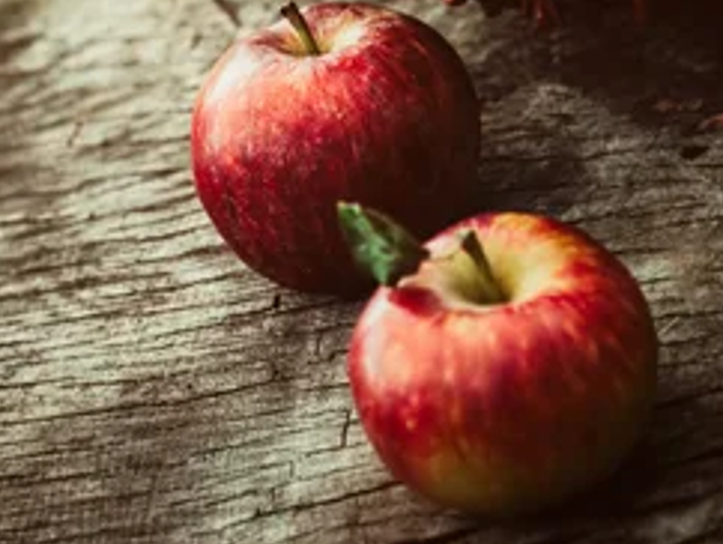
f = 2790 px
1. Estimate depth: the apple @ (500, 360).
Approximately 25.0 inches.
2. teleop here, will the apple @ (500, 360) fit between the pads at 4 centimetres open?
No.
